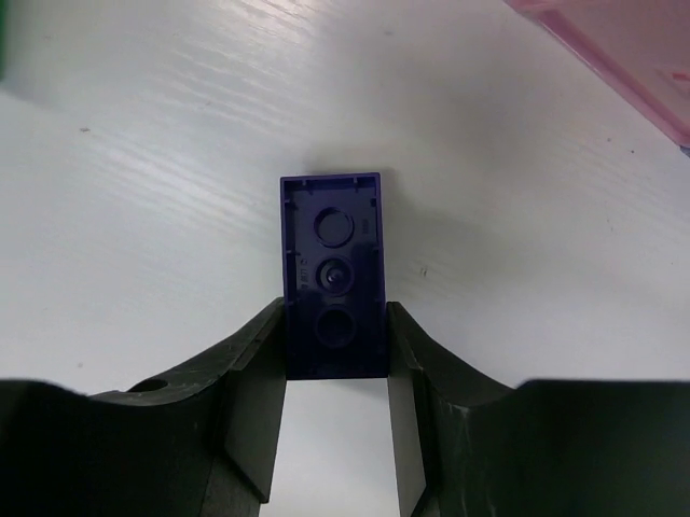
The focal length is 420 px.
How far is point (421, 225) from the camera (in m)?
0.16
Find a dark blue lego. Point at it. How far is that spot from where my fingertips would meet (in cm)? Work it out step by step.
Where the fingertips would meet: pixel (337, 309), depth: about 14.9 cm
Dark blue lego: pixel (331, 212), depth: about 13.3 cm
Forward = object depth - fingertip depth = 13.3 - 14.9 = -1.6 cm
Right of the fingertips: about -0.1 cm
Down from the fingertips: about -3.3 cm
Total distance = sqrt(forward^2 + right^2 + down^2) = sqrt((-1.6)^2 + (-0.1)^2 + (-3.3)^2) = 3.7 cm
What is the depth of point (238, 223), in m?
0.16
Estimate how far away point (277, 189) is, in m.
0.15
